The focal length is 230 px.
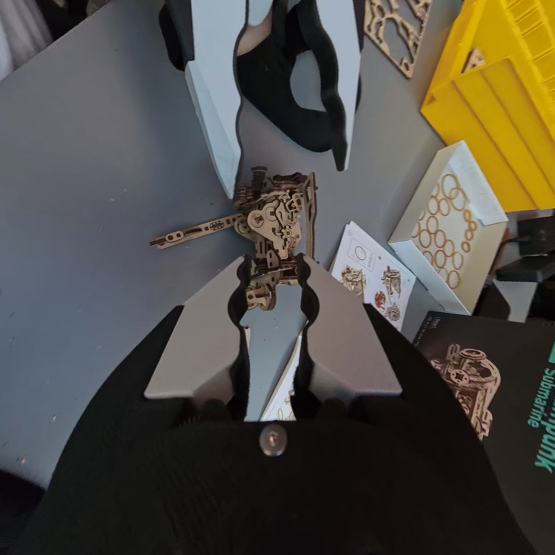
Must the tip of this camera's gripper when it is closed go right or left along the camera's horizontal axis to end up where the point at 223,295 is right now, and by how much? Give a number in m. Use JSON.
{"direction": "left", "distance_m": 0.021}

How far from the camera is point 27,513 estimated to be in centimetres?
15.4

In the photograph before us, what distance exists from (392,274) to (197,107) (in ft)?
0.936

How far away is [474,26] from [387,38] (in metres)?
0.112

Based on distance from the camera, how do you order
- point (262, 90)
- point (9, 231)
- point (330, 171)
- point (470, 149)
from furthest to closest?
point (470, 149) → point (330, 171) → point (262, 90) → point (9, 231)

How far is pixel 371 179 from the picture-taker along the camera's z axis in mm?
299

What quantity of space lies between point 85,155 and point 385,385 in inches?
9.41

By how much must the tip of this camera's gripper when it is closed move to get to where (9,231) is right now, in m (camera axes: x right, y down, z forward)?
(-0.181, -0.018, 0.005)

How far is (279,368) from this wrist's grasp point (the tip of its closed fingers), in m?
0.146

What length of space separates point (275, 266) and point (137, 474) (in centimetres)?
14.4

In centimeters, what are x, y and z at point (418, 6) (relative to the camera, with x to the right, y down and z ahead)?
(19.8, -37.9, 32.6)

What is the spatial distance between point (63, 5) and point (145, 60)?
407 mm

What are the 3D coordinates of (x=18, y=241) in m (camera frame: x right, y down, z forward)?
(-0.178, -0.025, 0.160)

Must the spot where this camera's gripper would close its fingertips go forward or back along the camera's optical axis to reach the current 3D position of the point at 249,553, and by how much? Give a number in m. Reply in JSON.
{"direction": "back", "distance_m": 0.116}

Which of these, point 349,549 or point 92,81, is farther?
point 92,81

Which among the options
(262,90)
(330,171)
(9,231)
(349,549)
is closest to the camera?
(349,549)

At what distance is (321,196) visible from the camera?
267 mm

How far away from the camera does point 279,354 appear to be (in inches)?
9.75

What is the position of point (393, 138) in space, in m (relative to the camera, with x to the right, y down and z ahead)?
(0.158, -0.188, 0.316)

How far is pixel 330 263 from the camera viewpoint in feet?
0.901

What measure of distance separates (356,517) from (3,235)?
24.0 cm

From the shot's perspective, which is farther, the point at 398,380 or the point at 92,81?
the point at 92,81

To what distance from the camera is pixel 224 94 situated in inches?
4.56

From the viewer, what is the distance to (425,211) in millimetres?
345

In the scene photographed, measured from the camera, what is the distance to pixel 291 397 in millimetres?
249

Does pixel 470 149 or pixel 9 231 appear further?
pixel 470 149

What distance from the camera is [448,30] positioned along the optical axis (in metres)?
0.366
